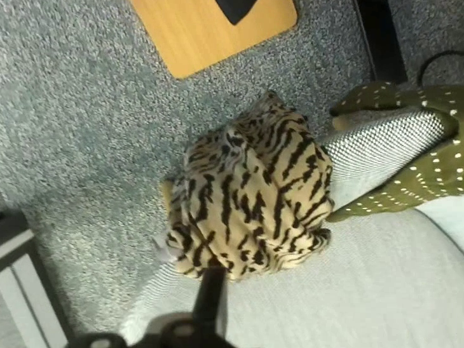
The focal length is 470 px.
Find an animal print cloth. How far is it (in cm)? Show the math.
Location: (248, 202)
Edge pixels: (170, 253), (323, 151)
Size in the image = √((323 - 170)² + (253 - 151)²) = 184 px
Real size ≈ 11.2 cm
Depth = focal length × real size / size in the image = 470 × 11.2 / 184 = 28.6 cm
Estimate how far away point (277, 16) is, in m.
1.017
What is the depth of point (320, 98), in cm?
109.8
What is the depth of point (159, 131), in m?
1.108
